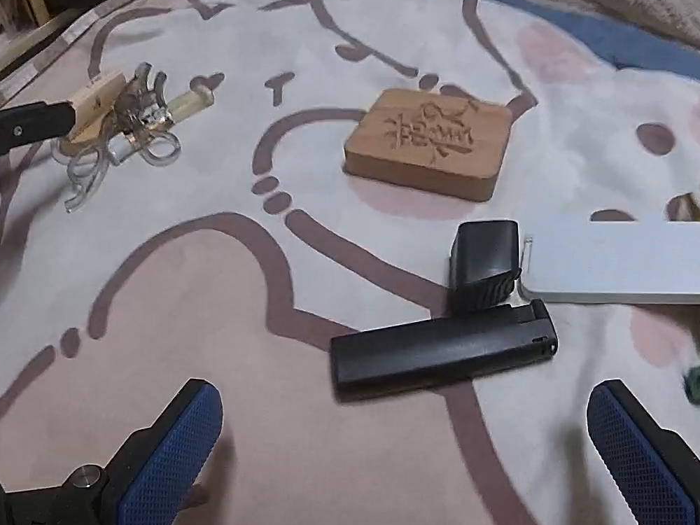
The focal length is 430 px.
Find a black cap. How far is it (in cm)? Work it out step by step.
Position in the image: (484, 264)
Opposite edges: (449, 267), (519, 267)
Span in pixels = 519 - 449 = 70 px
Real span ~ 2.5 cm
Depth = focal length * real span / span in pixels = 430 * 2.5 / 70 = 15.4 cm
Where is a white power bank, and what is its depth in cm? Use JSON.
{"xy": [624, 270], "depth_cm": 15.1}
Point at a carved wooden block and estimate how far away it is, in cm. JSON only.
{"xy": [430, 142], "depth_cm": 20.1}
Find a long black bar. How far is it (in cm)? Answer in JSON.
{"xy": [446, 350], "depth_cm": 14.2}
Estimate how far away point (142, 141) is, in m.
0.219
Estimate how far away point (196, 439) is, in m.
0.091
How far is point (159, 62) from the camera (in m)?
0.275
